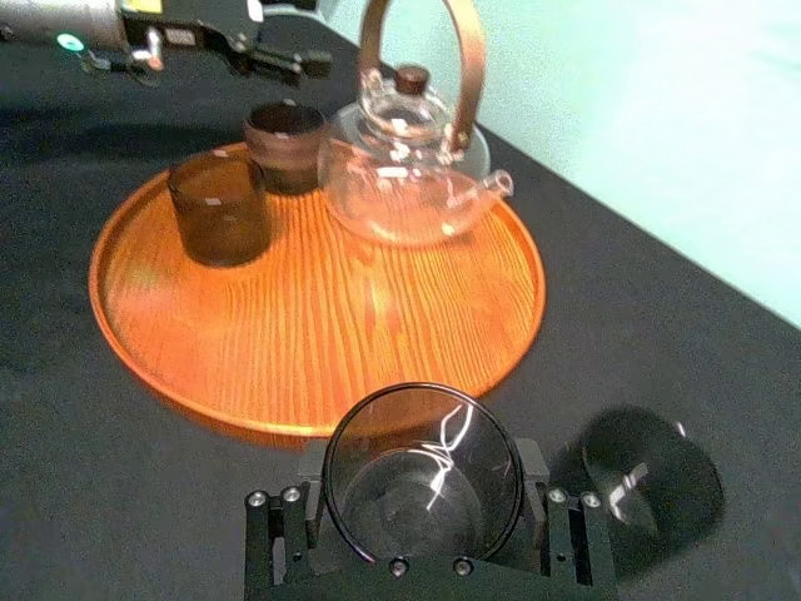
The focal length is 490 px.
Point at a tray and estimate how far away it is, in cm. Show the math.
Pixel: (339, 314)
Edges: (89, 292), (535, 333)
Size in the image = √((535 − 89)² + (333 − 292)²) = 448 px
Real size ≈ 29.6 cm
Distance = focal length × real size ÷ size in the image = 490 × 29.6 ÷ 448 = 32.4 cm
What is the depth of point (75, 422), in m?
0.270
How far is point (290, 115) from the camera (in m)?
0.444
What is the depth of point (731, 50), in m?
0.374
